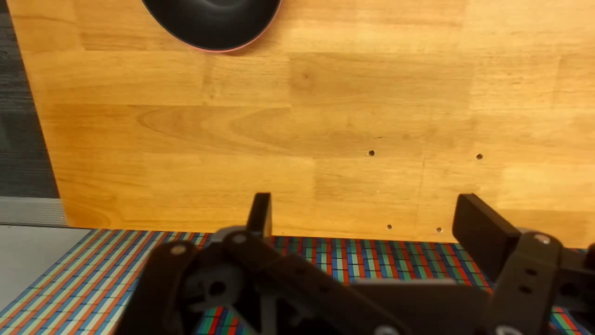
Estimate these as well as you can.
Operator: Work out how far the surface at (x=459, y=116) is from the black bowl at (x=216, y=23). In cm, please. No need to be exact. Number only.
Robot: 36
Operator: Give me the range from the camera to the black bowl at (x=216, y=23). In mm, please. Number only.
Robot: 435
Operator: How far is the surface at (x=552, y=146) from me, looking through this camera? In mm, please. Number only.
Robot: 502
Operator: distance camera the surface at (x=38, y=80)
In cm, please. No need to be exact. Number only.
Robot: 52
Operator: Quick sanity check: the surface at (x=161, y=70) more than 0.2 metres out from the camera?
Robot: yes
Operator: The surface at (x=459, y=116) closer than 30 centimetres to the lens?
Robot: no
